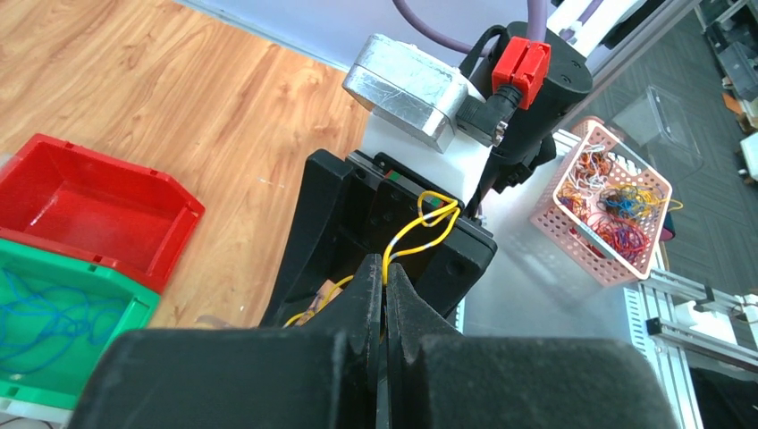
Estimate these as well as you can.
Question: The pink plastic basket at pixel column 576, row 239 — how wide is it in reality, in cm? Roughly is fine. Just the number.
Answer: 22

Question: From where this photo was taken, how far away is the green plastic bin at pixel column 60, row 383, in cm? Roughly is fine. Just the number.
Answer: 38

